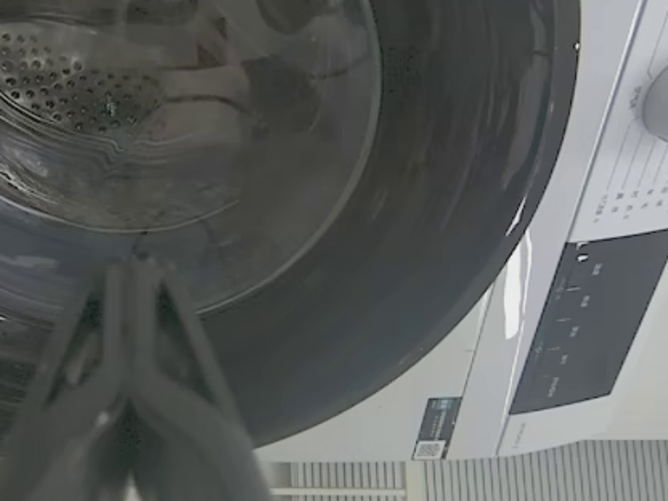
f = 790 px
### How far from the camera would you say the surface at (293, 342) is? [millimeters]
Approx. 509 millimeters

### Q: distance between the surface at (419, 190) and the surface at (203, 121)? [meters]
Approx. 0.134 meters

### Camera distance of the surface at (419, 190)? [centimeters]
Approx. 46.2 centimeters

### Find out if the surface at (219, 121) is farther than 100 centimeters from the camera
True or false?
False

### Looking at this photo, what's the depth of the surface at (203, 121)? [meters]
Approx. 0.477 meters

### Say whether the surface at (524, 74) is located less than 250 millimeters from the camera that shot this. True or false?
False

